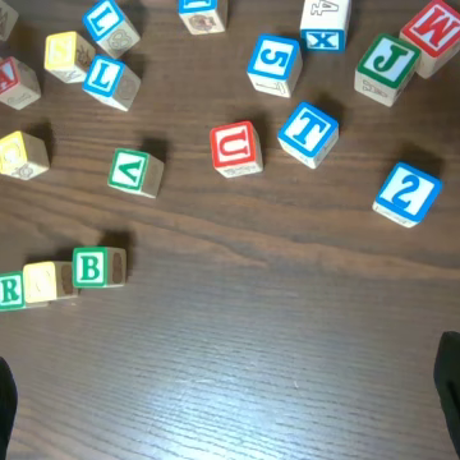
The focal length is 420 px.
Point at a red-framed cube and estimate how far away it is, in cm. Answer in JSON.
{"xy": [233, 138], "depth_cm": 29.0}
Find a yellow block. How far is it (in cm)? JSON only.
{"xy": [8, 147], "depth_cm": 35.1}
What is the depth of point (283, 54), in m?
0.286
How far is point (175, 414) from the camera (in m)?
0.315
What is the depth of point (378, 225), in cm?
28.5
